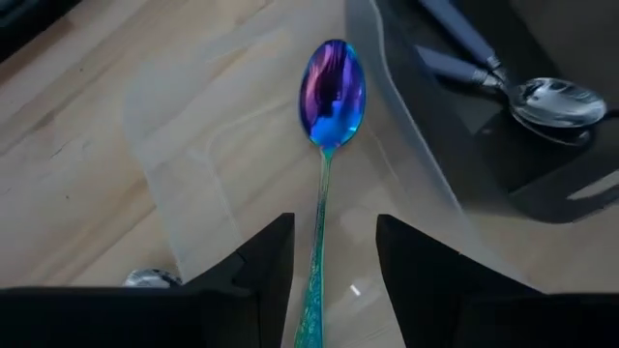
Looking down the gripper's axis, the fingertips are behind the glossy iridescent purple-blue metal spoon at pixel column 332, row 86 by 9.7cm.
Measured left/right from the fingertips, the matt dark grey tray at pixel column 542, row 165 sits 14.6cm right.
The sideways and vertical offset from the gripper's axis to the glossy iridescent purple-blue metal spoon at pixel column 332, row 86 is 0.2cm right and 4.2cm up.
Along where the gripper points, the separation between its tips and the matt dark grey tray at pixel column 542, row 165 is 10.4cm.
